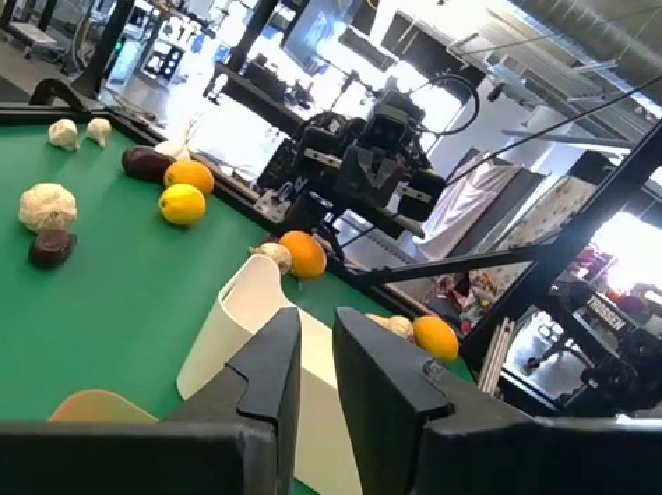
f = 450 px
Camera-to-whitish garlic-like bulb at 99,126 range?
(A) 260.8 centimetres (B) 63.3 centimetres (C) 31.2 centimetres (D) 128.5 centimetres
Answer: (B) 63.3 centimetres
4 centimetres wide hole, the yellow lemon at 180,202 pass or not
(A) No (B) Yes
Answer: (A) No
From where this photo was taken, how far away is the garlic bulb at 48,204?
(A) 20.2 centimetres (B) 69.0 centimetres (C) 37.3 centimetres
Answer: (C) 37.3 centimetres
